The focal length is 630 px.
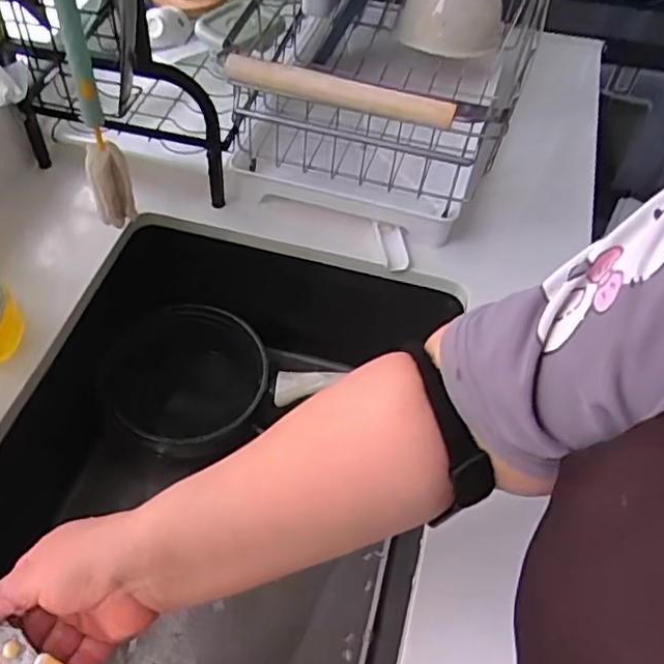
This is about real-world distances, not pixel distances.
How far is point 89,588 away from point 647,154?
50.02 inches

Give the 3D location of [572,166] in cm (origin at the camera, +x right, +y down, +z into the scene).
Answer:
(38.8, -27.1, 112.8)

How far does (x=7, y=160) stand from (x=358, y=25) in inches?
18.60

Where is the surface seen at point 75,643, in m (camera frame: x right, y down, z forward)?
(-0.156, 0.190, 0.356)

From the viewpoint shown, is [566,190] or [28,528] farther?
[566,190]

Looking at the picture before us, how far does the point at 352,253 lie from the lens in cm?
66.3

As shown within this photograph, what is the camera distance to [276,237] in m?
0.673

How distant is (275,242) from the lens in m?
0.677

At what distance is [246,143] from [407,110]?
23.8 centimetres

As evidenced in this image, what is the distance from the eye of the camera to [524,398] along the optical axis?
11.92 inches

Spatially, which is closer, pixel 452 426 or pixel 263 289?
pixel 452 426

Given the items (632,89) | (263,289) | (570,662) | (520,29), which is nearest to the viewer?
(570,662)

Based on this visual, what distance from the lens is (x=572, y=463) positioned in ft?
0.991

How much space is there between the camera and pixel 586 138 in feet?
3.604

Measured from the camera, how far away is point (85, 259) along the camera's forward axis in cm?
79.9

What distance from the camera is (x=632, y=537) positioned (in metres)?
0.247

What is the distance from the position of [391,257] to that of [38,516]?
0.657 m

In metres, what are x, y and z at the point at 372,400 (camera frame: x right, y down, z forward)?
(0.020, 0.038, 0.347)

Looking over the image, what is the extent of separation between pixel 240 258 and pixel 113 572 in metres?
0.440

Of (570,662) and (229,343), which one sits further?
(229,343)

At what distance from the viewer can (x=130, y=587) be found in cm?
32.4

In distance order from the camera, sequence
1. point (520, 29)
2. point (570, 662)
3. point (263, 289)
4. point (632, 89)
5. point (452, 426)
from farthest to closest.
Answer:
1. point (632, 89)
2. point (520, 29)
3. point (263, 289)
4. point (452, 426)
5. point (570, 662)

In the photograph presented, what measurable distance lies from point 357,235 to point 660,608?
49.4 centimetres
